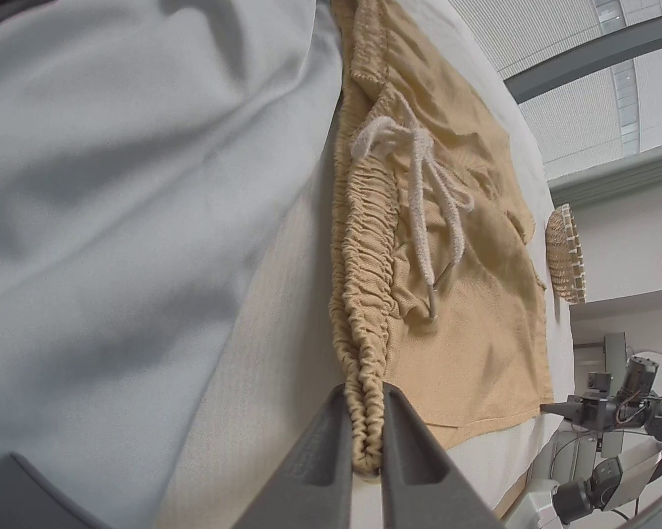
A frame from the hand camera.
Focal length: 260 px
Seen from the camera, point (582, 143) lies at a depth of 1053 millimeters.
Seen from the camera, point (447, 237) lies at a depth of 134 millimeters.
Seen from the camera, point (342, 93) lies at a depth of 134 millimeters.
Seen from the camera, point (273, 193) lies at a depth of 86 millimeters.
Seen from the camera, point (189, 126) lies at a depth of 67 millimeters.
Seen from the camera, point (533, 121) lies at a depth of 1070 millimeters.
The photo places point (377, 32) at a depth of 142 millimeters.
